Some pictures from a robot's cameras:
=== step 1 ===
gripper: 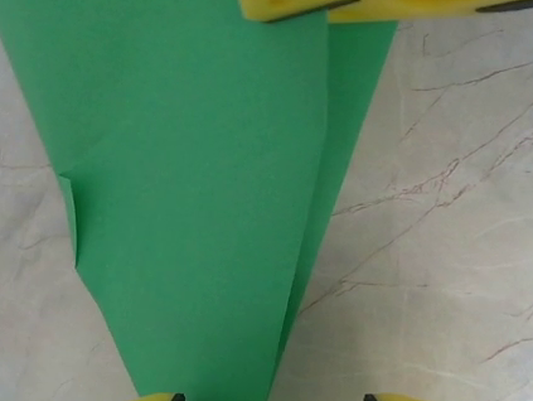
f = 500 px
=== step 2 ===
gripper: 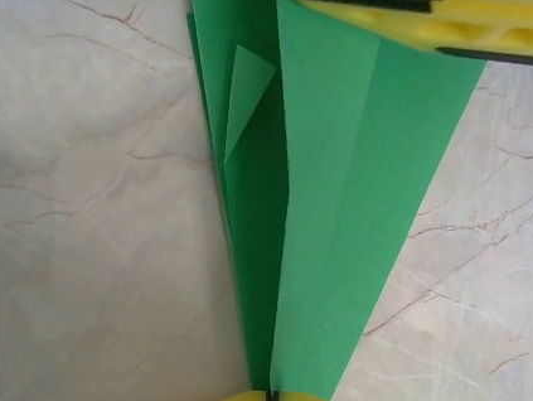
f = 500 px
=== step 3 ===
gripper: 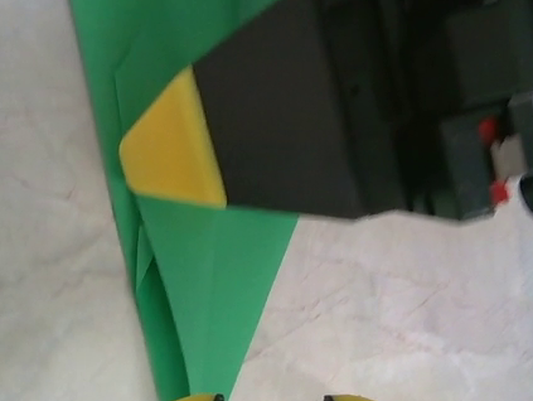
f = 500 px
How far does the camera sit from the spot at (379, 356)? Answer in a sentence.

I'd estimate 22.9 centimeters.

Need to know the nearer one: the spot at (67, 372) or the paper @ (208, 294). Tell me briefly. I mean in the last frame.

The spot at (67, 372).

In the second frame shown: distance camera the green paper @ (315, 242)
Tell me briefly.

9.7 centimeters or so.

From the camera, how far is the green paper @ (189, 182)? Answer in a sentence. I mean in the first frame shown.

Its depth is about 10.9 centimeters.

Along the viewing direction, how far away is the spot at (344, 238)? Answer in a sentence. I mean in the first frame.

That's 11.2 centimeters.

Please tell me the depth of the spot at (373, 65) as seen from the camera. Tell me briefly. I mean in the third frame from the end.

11.4 centimeters, roughly.

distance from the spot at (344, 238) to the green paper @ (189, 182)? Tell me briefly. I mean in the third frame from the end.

3.7 centimeters

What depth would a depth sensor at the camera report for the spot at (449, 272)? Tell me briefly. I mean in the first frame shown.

Close to 10.9 centimeters.

